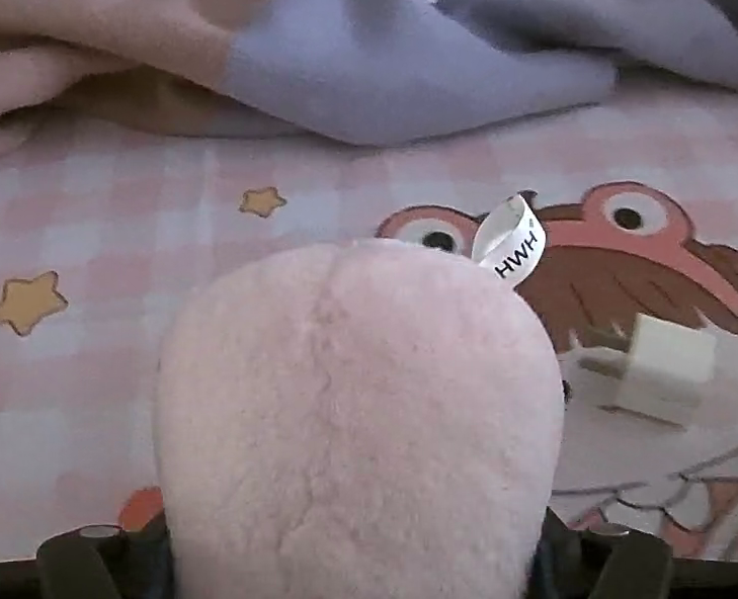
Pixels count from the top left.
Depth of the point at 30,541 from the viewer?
215 mm
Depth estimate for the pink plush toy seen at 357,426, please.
102 mm
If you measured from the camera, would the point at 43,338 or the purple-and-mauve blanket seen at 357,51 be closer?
the point at 43,338
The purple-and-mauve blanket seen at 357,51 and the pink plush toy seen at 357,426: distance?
250 mm
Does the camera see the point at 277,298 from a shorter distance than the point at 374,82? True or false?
true
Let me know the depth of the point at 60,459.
236 mm
